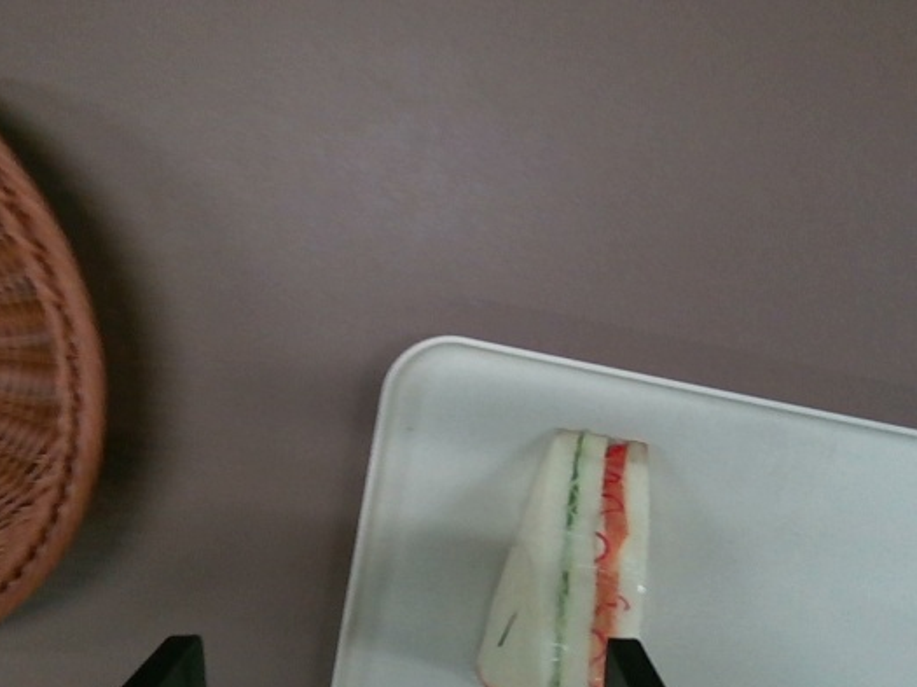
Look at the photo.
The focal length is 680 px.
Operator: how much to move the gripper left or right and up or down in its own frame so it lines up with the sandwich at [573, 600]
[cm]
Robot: 6.2 cm to the right, 4.3 cm down
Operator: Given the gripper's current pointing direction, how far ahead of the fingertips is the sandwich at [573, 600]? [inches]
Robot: roughly 4.9 in
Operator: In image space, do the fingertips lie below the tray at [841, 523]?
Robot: yes
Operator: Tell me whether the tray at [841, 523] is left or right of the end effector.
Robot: right
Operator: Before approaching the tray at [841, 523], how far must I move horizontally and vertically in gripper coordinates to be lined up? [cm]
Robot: 21.1 cm to the right, 2.8 cm down
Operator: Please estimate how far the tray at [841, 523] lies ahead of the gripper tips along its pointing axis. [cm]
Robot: roughly 18.4 cm
